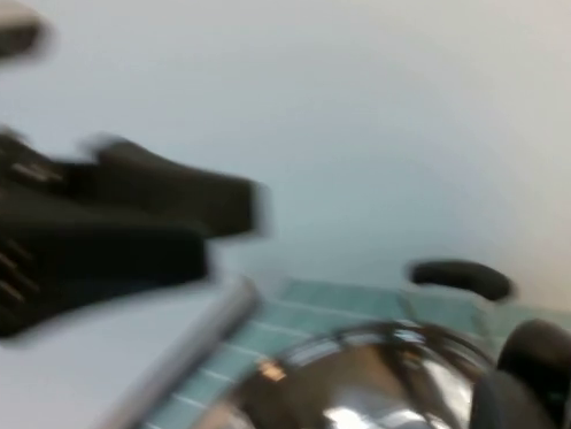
<question>Check which of pixel (x=515, y=113) and pixel (x=211, y=381) is farther from the camera.
[A] pixel (x=211, y=381)
[B] pixel (x=515, y=113)</question>
<answer>A</answer>
<question>Is pixel (x=305, y=161) farther from the camera than pixel (x=554, y=153), or is it the other way around?
[A] pixel (x=554, y=153)
[B] pixel (x=305, y=161)</question>
<answer>B</answer>
<question>What is the distance between the camera and pixel (x=480, y=1)?
[A] 24 cm
[B] 47 cm</question>
<answer>B</answer>
<question>Check which of pixel (x=452, y=383) and pixel (x=33, y=359) is farther from the camera.
[A] pixel (x=452, y=383)
[B] pixel (x=33, y=359)</question>
<answer>B</answer>
